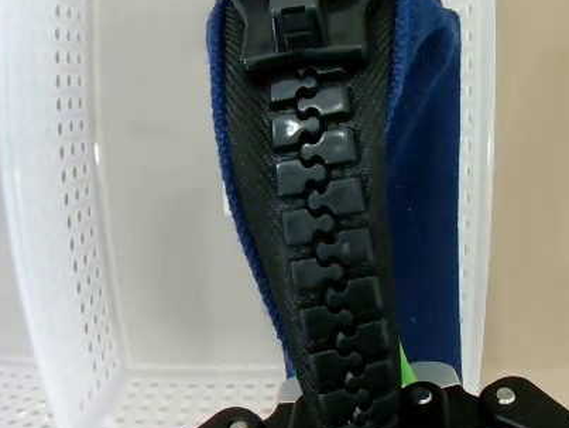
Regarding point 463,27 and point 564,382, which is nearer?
point 463,27

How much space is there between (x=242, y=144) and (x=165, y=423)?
22.7 centimetres

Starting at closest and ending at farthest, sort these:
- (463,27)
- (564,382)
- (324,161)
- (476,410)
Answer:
(324,161), (476,410), (463,27), (564,382)

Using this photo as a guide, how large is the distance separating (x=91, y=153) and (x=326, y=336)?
23.4 centimetres

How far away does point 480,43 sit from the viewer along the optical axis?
0.635ft

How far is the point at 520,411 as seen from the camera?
0.303 feet

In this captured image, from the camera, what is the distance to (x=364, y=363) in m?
0.080

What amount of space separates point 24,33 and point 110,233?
0.127 m

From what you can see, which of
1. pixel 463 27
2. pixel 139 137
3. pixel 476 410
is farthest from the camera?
pixel 139 137

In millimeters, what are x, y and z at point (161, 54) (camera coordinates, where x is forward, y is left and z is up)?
(266, 68, 86)

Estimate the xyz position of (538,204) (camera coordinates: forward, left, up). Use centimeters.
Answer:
(28.1, -15.2, 0.5)

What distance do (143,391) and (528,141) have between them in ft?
0.894

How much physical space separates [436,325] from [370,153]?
0.073 meters

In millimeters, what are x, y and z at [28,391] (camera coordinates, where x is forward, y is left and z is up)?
(287, 165, -113)

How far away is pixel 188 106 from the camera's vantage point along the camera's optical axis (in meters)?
0.273

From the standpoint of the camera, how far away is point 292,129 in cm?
7.7

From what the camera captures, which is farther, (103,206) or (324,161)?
(103,206)

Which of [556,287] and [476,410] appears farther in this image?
[556,287]

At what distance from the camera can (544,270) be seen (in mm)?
291

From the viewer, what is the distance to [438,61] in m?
0.111

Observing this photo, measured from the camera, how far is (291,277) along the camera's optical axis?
0.078 meters

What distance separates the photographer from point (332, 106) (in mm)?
76
